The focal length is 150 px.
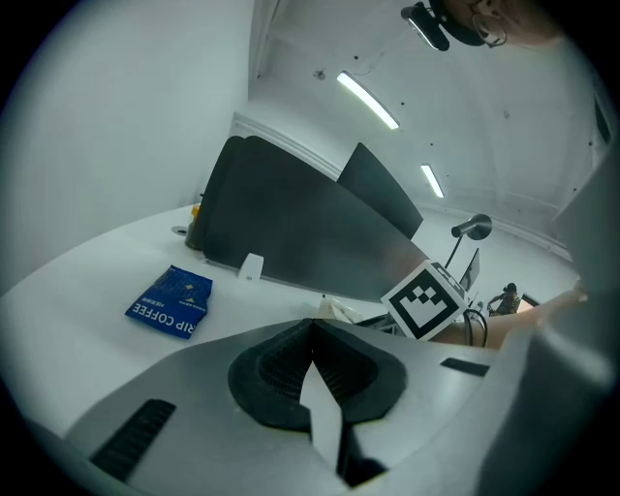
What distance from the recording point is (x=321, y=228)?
0.302 m

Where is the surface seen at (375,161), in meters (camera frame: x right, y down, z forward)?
(0.224, -0.302, 0.446)

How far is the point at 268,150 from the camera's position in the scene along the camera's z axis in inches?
8.44

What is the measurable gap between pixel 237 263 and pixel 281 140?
295.7cm

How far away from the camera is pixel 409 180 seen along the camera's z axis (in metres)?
3.572

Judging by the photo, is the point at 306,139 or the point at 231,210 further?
the point at 306,139

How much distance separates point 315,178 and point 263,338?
0.261 meters

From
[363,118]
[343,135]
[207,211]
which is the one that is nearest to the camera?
[207,211]

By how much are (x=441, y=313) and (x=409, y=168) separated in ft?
14.469

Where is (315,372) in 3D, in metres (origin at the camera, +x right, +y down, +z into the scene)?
(0.005, 0.161, 0.154)

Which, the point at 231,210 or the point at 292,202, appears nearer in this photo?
the point at 231,210

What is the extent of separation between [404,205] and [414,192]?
14.870 feet

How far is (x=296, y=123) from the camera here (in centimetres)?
240.0

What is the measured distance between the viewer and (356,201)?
0.306m

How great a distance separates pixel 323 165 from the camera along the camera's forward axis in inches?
109.48

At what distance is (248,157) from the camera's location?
8.19 inches

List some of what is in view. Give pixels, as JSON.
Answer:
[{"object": "blue coffee packet", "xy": [171, 300]}]

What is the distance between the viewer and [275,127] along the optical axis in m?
2.311
